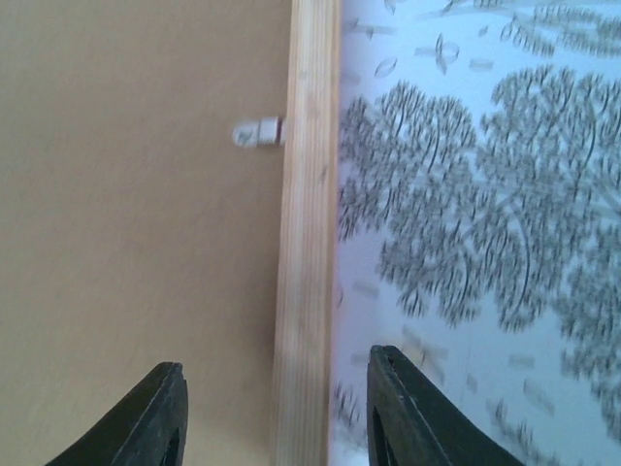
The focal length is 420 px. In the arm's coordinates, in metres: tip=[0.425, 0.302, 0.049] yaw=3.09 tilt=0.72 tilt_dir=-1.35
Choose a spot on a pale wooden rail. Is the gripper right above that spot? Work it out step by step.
Pale wooden rail: pixel (310, 167)
Where the gripper would land: (280, 376)
Error right in the picture ≈ 0.011 m
Error up in the picture ≈ 0.062 m
Picture right, in the arm's axes = (cos(yaw), sin(yaw)) = (cos(3.09), sin(3.09)) = (-0.999, 0.052)
Picture up, in the arm's axes = (-sin(yaw), cos(yaw)) = (-0.052, -0.999)
Move = error right · picture right + error up · picture up = 0.011 · (-0.999, 0.052) + 0.062 · (-0.052, -0.999) = (-0.014, -0.061) m
Goal = tip + move = (0.425, 0.302) + (-0.014, -0.061) = (0.411, 0.241) m
Distance to move = √((-0.014)² + (-0.061)²) = 0.063 m
Lined up (within 0.02 m)? 0.063 ≥ 0.02, so no
